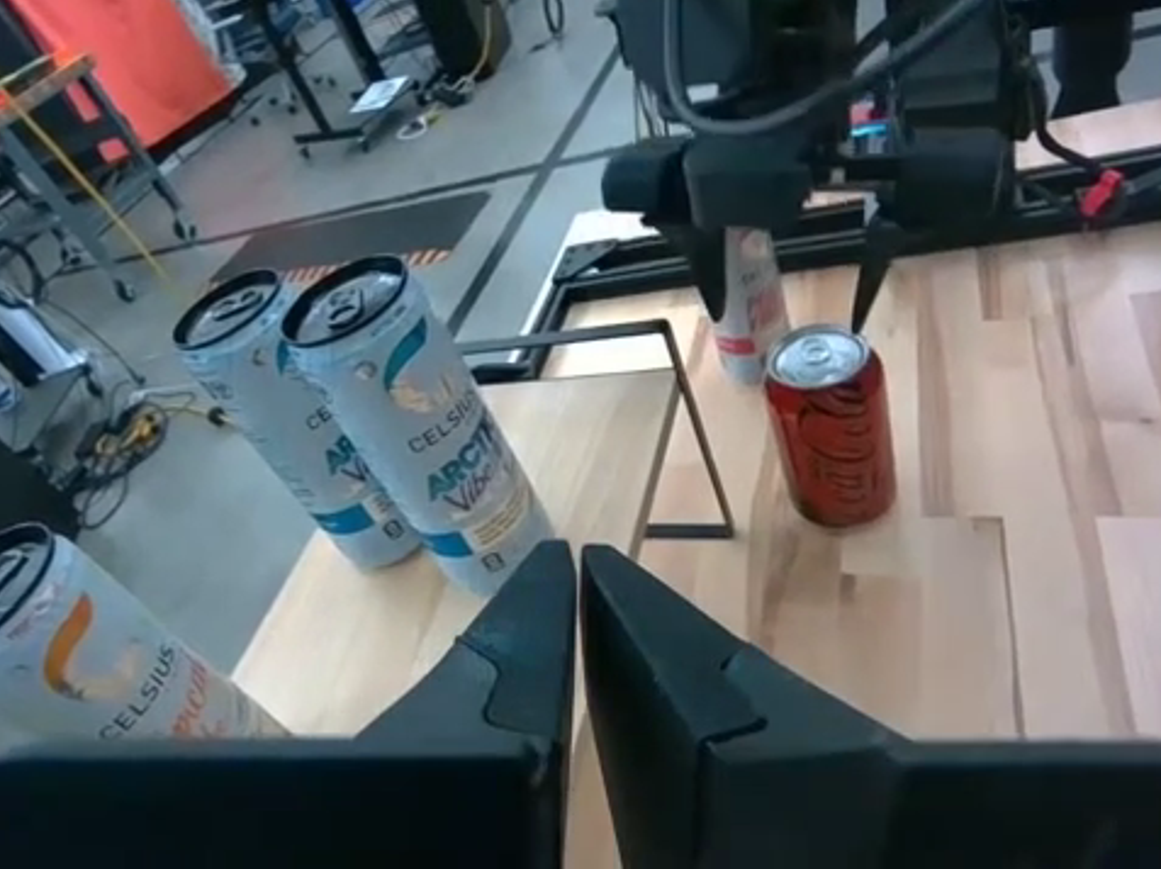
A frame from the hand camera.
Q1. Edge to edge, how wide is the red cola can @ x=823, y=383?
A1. 2.4 in wide.

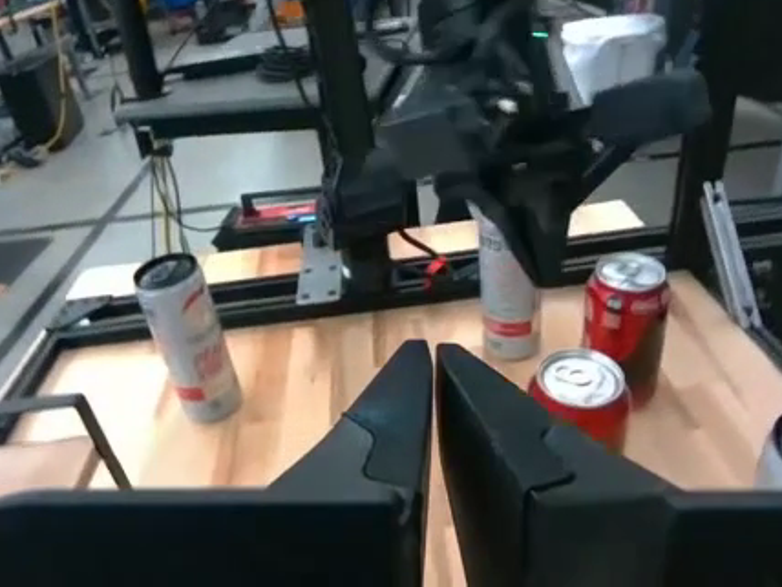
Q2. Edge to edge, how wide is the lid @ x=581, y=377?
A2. 2.0 in wide.

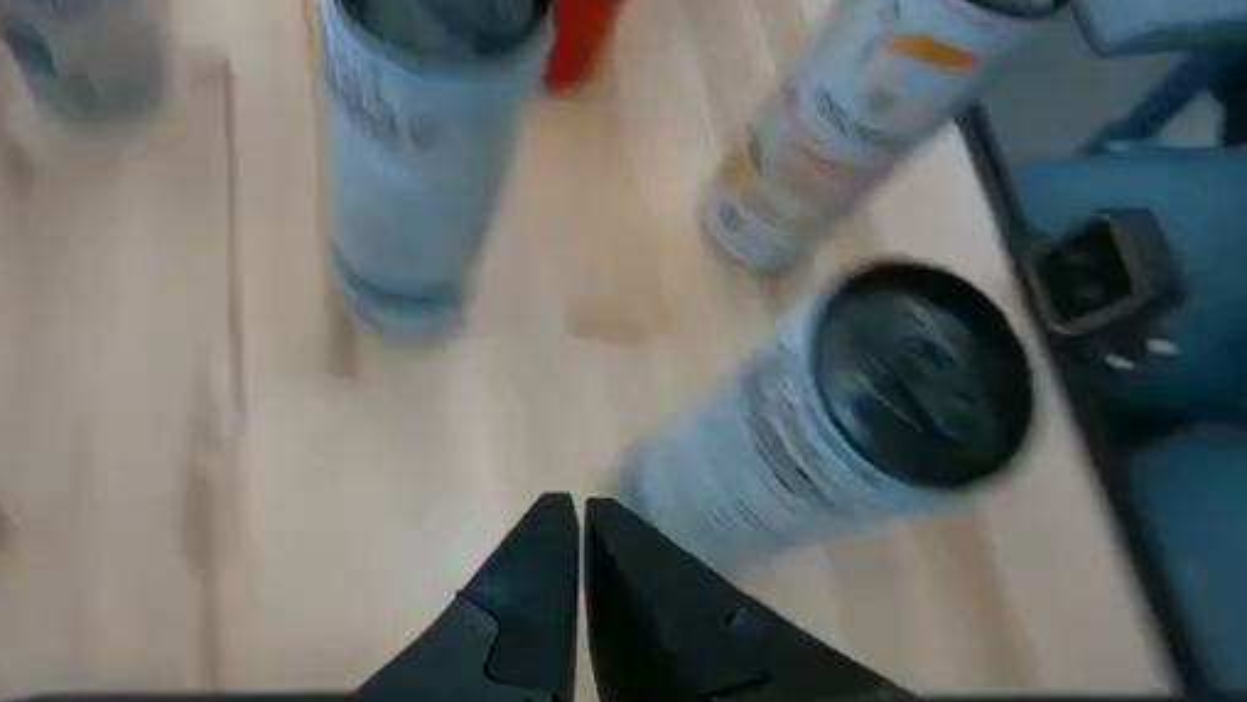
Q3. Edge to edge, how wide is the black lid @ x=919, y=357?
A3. 2.0 in wide.

